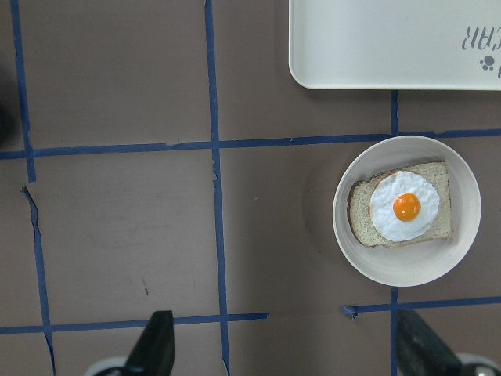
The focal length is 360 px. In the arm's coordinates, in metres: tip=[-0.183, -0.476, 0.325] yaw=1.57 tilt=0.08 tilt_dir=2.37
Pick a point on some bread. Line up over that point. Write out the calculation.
Bread: pixel (434, 171)
Where the gripper would land: (250, 218)
Offset right in the picture ≈ 0.241 m
Offset up in the picture ≈ 0.057 m
Picture right, in the arm's axes = (cos(yaw), sin(yaw)) = (cos(1.57), sin(1.57)) = (0.001, 1.000)
Picture up, in the arm's axes = (-sin(yaw), cos(yaw)) = (-1.000, 0.001)
Move = offset right × picture right + offset up × picture up = 0.241 × (0.001, 1.000) + 0.057 × (-1.000, 0.001) = (-0.057, 0.241) m
Target = tip + move = (-0.183, -0.476) + (-0.057, 0.241) = (-0.240, -0.235) m
Distance to move = √((-0.057)² + 0.241²) = 0.248 m
Lined up to begin with (within 0.02 m)? 0.248 ≥ 0.02, so no
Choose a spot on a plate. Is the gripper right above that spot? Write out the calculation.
Plate: pixel (415, 264)
Where the gripper would land: (250, 218)
Offset right in the picture ≈ 0.224 m
Offset up in the picture ≈ -0.070 m
Picture right, in the arm's axes = (cos(yaw), sin(yaw)) = (cos(1.57), sin(1.57)) = (0.001, 1.000)
Picture up, in the arm's axes = (-sin(yaw), cos(yaw)) = (-1.000, 0.001)
Move = offset right × picture right + offset up × picture up = 0.224 × (0.001, 1.000) + (-0.070) × (-1.000, 0.001) = (0.070, 0.224) m
Target = tip + move = (-0.183, -0.476) + (0.070, 0.224) = (-0.113, -0.252) m
Distance to move = √(0.070² + 0.224²) = 0.235 m
Lined up (within 0.02 m)? 0.235 ≥ 0.02, so no
